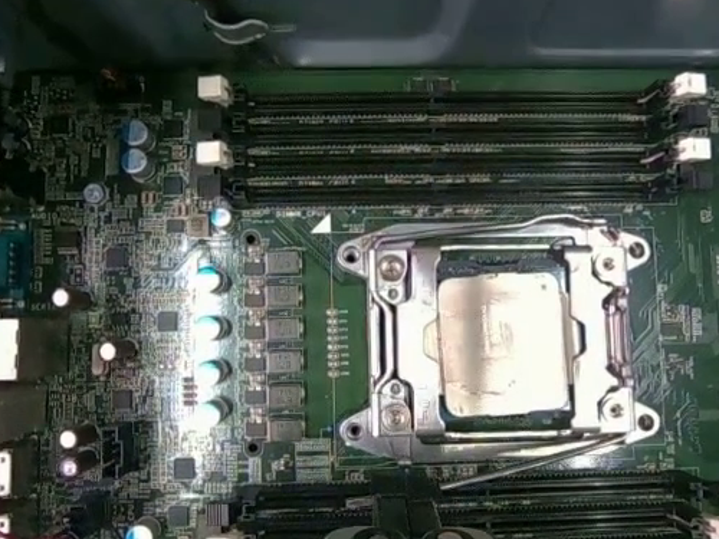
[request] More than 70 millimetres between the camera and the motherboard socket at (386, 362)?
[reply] Yes
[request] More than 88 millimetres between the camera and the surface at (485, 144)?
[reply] Yes
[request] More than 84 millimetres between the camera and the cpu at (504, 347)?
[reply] Yes
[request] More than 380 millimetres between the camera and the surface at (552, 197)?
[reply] No
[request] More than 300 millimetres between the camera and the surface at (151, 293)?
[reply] No
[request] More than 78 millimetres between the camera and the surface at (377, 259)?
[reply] Yes
